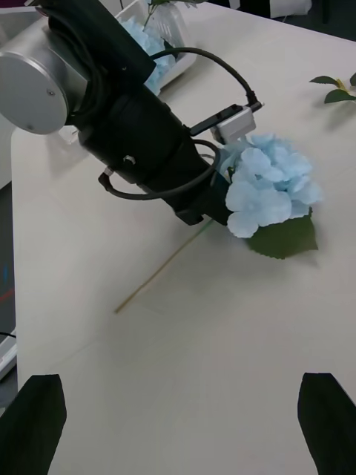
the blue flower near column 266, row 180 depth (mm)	297
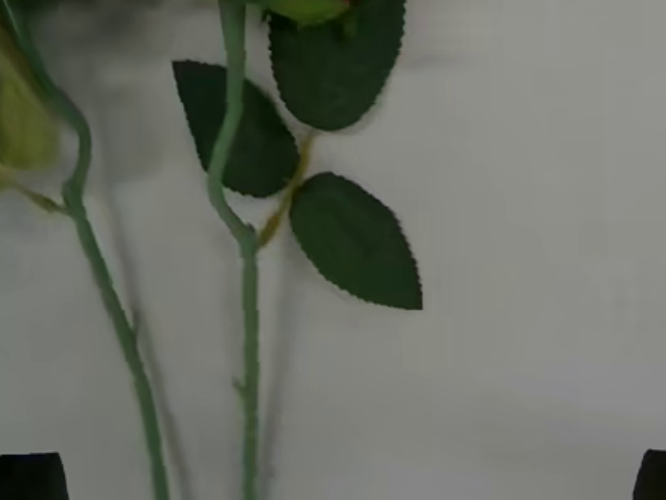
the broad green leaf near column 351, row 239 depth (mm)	218
